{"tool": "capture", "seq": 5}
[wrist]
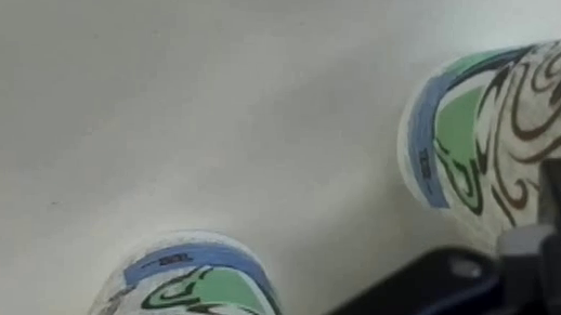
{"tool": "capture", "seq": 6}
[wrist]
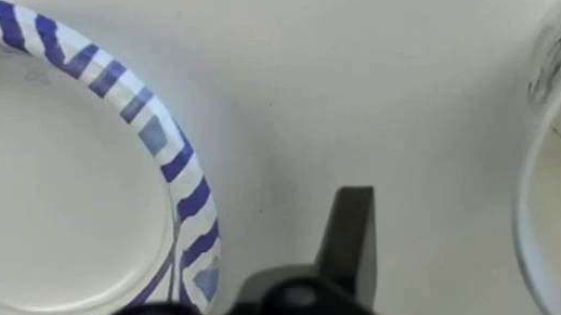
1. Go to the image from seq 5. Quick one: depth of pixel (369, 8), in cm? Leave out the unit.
26.5
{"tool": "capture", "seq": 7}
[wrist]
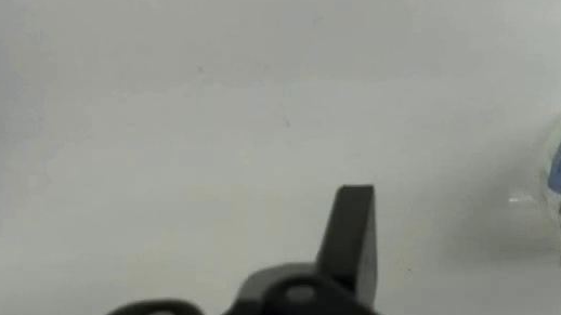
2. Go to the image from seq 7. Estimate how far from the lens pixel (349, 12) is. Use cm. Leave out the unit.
24.8
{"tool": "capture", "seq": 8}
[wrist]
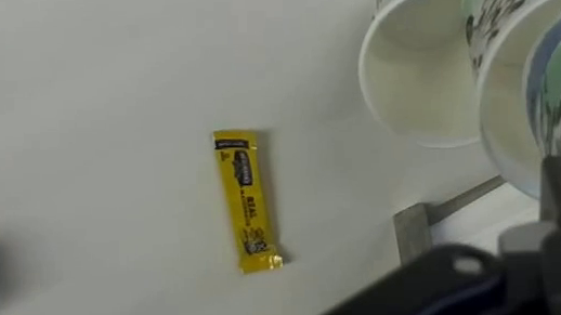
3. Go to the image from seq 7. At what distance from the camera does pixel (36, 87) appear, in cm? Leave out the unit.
26.4
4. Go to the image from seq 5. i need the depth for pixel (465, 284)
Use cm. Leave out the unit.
11.3
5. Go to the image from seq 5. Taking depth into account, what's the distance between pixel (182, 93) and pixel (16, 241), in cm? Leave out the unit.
7.4
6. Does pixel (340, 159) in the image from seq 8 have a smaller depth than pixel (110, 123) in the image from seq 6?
No
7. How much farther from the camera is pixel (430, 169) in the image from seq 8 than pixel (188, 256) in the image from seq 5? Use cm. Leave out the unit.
26.8
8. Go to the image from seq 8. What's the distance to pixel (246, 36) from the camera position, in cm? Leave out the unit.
49.5
